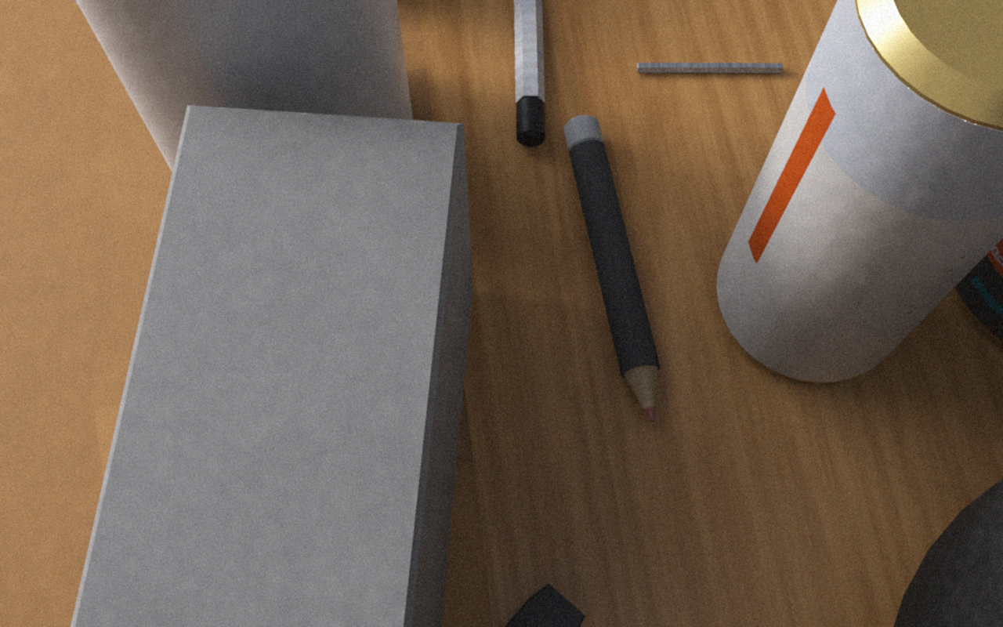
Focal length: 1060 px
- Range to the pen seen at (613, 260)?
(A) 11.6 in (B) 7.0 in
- A
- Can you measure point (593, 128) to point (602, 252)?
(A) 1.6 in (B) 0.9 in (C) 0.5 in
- A
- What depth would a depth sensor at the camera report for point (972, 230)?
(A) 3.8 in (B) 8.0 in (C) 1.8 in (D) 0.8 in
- B
